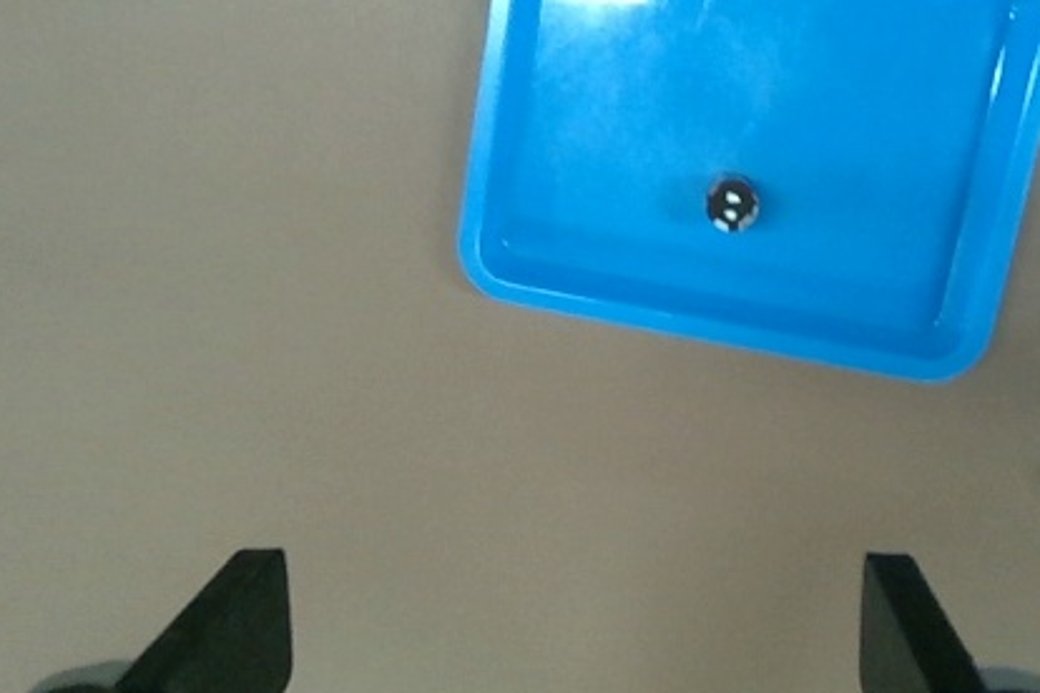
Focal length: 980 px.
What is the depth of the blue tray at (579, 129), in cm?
59.0
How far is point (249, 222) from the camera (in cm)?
64.9
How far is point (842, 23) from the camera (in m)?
0.598
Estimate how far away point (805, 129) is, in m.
0.612
